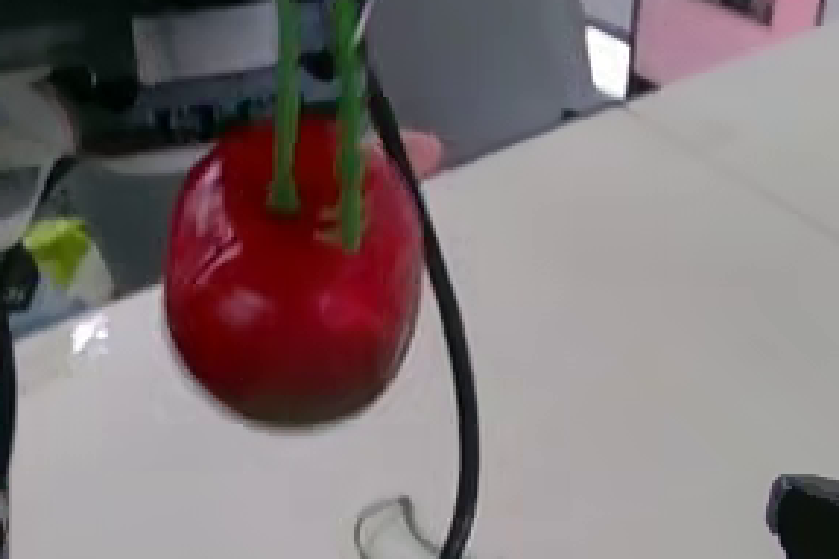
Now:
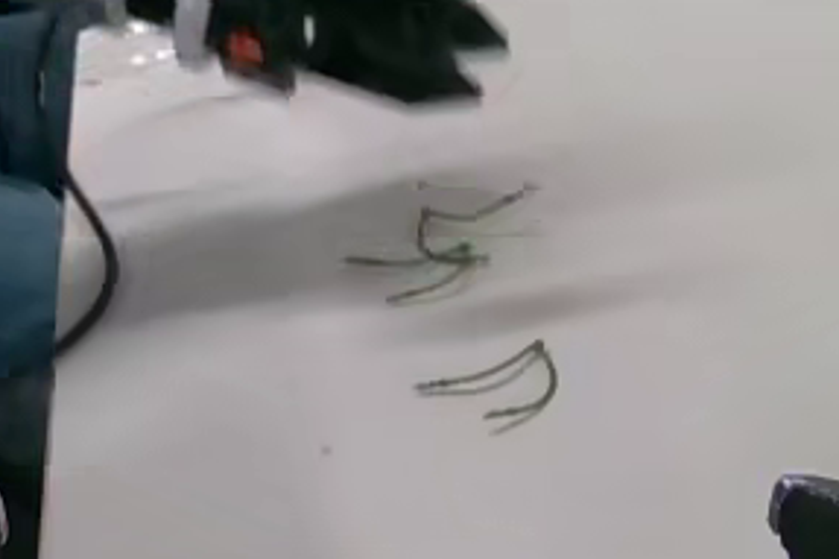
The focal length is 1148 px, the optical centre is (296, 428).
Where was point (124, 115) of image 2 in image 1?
[56, 413]
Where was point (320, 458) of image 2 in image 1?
out of view
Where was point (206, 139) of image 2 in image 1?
[137, 421]
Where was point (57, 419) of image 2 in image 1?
out of view
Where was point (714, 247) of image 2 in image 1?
[659, 435]
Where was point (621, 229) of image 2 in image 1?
[561, 435]
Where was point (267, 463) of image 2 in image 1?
out of view
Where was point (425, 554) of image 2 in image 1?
out of view
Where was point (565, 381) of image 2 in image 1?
out of view
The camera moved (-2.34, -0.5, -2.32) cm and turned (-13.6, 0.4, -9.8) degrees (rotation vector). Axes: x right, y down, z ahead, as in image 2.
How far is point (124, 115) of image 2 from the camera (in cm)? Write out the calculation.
Match in image 1: (56, 413)
Lens distortion: small
Corrected for the turn = (56, 413) rotated by (13.6, -0.4, 9.8) degrees = (69, 92)
Parallax in x = 69 - 124 = -55 px
Pixels from centre = 69 - 296 = -227 px
Depth = (focal length * move right - pixels from centre * move ahead) / parallax = (1148 * (-2.34) - (-227) * (-2.32)) / (-55) = (-2686.32 - 526.64) / (-55) = -3212.96 / (-55) = 58.4 cm
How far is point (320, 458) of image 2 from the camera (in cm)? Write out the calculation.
Match in image 1: out of view, so can't triangulate
Depth ~ 40.5 cm
